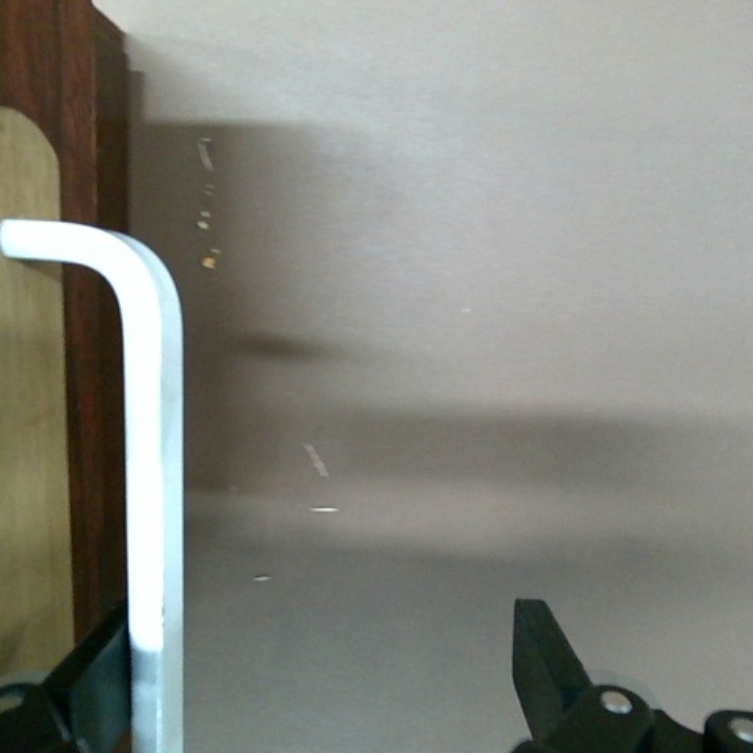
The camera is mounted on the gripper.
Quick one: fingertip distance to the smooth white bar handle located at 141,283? approximately 10.0 centimeters
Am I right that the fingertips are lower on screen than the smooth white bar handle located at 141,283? yes
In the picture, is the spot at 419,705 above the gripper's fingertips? no
